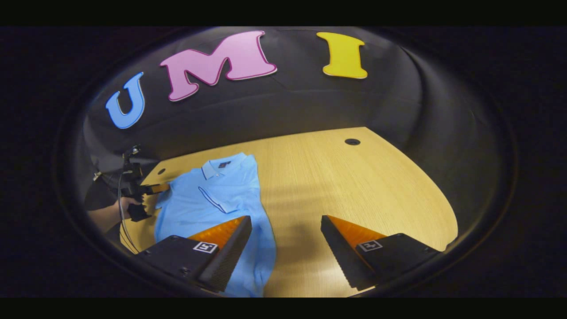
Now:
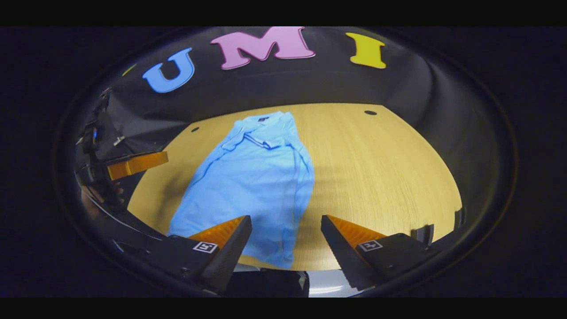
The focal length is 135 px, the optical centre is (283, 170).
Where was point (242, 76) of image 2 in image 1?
[197, 108]
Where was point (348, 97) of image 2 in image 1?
[326, 121]
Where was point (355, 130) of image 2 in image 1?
[335, 174]
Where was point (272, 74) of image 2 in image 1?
[229, 102]
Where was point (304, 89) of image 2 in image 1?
[271, 118]
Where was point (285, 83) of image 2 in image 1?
[247, 113]
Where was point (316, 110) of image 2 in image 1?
[286, 145]
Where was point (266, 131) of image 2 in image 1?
[224, 185]
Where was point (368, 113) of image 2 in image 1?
[349, 142]
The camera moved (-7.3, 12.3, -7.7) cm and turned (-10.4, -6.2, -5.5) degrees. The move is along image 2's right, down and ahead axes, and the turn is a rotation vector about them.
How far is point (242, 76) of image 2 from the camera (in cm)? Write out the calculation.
Match in image 1: (197, 108)
Lens distortion: too large to triangulate
Depth by eye ≈ 44.4 cm
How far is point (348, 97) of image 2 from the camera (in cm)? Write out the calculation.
Match in image 1: (326, 121)
Lens distortion: too large to triangulate
Depth by eye ≈ 52.9 cm
